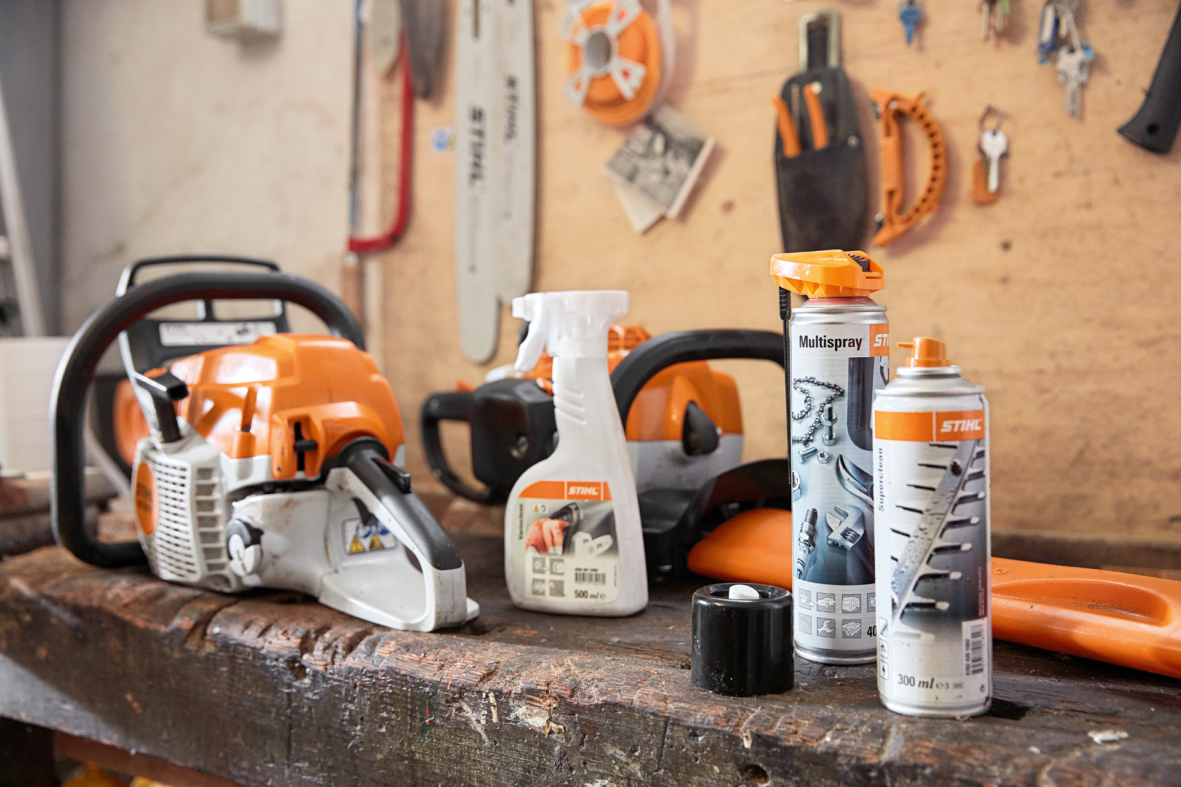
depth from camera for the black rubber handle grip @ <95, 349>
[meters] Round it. approximately 0.93 m
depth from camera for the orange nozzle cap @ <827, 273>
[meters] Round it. approximately 0.68 m
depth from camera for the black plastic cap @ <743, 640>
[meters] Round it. approximately 0.67 m
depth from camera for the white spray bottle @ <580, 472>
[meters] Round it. approximately 0.85 m
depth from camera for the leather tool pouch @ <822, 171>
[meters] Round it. approximately 1.25 m
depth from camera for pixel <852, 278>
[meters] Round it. approximately 0.68 m
